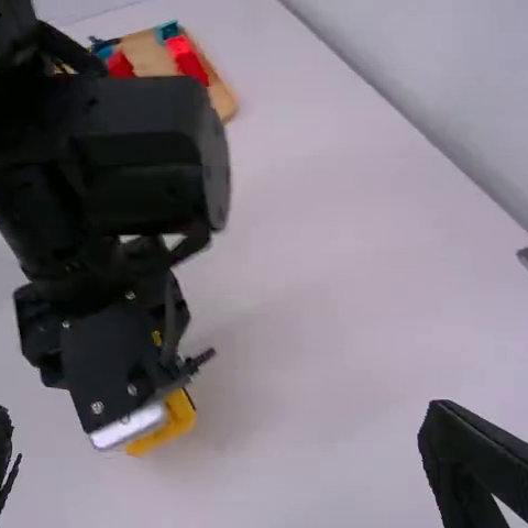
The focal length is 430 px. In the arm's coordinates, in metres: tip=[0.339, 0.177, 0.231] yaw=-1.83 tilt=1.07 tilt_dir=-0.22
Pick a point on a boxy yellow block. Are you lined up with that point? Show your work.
Boxy yellow block: pixel (174, 431)
Spot straight below the gripper: (253, 527)
Offset right in the image ≈ -0.055 m
Offset up in the image ≈ 0.061 m
Image right, in the arm's axes = (cos(yaw), sin(yaw)) = (cos(-1.83), sin(-1.83)) = (-0.256, -0.967)
Image up, in the arm's axes = (-sin(yaw), cos(yaw)) = (0.967, -0.256)
Move = offset right × image right + offset up × image up = -0.055 × (-0.256, -0.967) + 0.061 × (0.967, -0.256) = (0.073, 0.038) m
Target = tip + move = (0.339, 0.177) + (0.073, 0.038) = (0.412, 0.215) m
Length of the move = √(0.073² + 0.038²) = 0.082 m
Lined up (within 0.02 m)? 0.082 ≥ 0.02, so no
